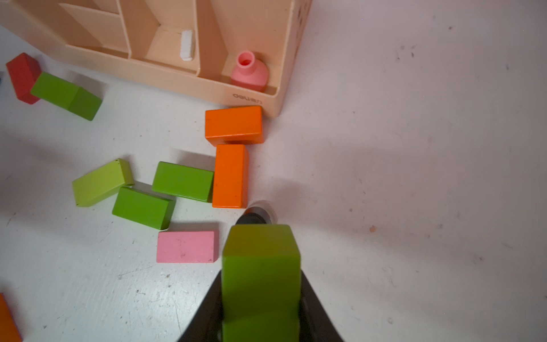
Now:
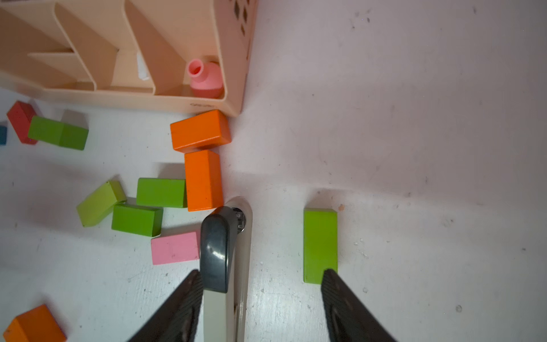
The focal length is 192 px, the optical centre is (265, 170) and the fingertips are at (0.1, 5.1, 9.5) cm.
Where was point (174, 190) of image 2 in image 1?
[199, 181]
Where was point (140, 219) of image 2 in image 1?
[150, 208]
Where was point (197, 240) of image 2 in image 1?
[214, 241]
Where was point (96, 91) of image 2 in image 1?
[129, 59]
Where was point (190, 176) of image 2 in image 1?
[220, 170]
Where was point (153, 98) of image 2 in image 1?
[195, 79]
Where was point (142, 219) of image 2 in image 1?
[152, 208]
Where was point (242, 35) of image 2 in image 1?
[295, 40]
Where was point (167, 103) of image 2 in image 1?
[207, 89]
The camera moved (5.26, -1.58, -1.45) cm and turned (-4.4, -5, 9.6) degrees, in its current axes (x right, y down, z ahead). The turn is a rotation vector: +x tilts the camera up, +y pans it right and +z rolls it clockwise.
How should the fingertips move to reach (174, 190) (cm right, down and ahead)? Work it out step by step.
Same point in image 1: (199, 181)
Lens distortion: small
Without the rotation = (199, 181) rotated by (4.4, 5, -9.6) degrees = (219, 175)
Disparity in x = 219 - 174 = 45 px
Pixels from centre = 219 - 265 = -46 px
Depth = (focal length * move right - pixels from centre * move ahead) / disparity = (192 * 5.26 - (-46) * (-1.45)) / 45 = (1009.92 - 66.7) / 45 = 943.22 / 45 = 21.0 cm
Right of the camera ≈ -10.0 cm
Down from the camera ≈ 2.0 cm
Offset = (right, down, depth) - fingertips = (-10.0, 2.0, 21.0) - (0.1, 5.1, 9.5) = (-10.1, -3.1, 11.5) cm
Between the fingers? no
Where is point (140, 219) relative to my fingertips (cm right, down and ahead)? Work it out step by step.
Same point in image 1: (150, 208)
Lens distortion: small
Without the rotation = (150, 208) rotated by (4.4, 5, -9.6) degrees = (179, 208)
Disparity in x = 179 - 140 = 39 px
Pixels from centre = 179 - 265 = -86 px
Depth = (focal length * move right - pixels from centre * move ahead) / disparity = (192 * 5.26 - (-86) * (-1.45)) / 39 = (1009.92 - 124.7) / 39 = 885.22 / 39 = 22.7 cm
Right of the camera ≈ -14.7 cm
Down from the camera ≈ 5.4 cm
Offset = (right, down, depth) - fingertips = (-14.7, 5.4, 22.7) - (0.1, 5.1, 9.5) = (-14.8, 0.3, 13.2) cm
Between the fingers? no
